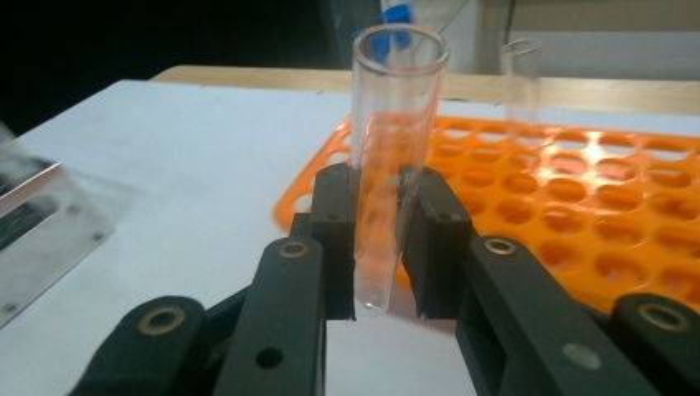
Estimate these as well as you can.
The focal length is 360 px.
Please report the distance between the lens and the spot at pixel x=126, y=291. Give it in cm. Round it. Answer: The depth is 25 cm.
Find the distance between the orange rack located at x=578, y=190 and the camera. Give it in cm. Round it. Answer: Roughly 19 cm.
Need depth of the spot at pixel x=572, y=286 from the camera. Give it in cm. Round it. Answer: 15 cm or so.
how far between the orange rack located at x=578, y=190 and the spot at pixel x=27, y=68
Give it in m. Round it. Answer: roughly 1.01 m
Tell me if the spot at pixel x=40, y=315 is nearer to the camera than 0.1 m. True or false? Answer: false
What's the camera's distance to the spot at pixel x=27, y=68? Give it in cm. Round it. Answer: I'd estimate 75 cm.
